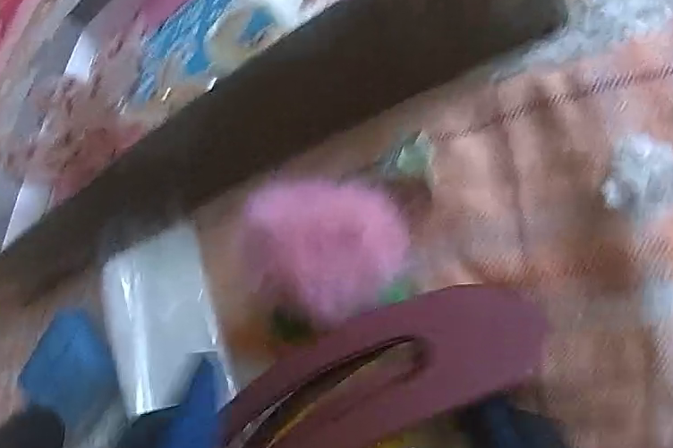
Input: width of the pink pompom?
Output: 39 mm
